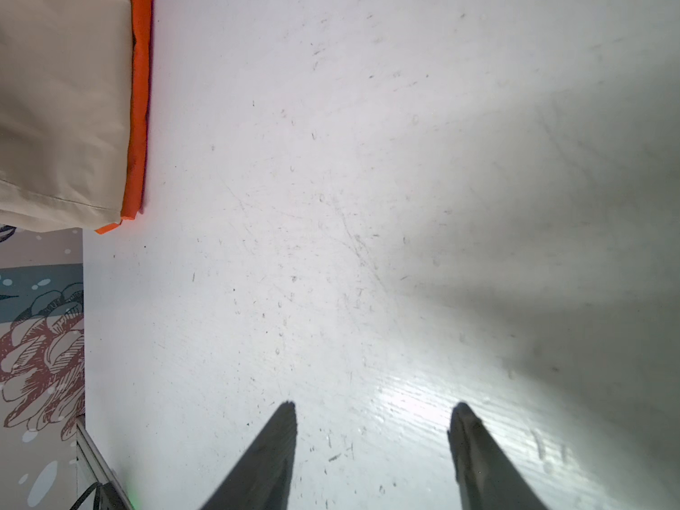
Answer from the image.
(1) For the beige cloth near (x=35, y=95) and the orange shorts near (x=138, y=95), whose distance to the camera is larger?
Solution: the orange shorts
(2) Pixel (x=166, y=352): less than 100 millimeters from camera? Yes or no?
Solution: no
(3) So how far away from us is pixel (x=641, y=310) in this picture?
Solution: 8.0 centimeters
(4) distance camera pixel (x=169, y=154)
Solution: 31.5 centimeters
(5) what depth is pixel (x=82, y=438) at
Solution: 60.7 centimeters
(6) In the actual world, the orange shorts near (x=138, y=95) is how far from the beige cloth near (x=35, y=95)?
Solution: 7.6 centimeters
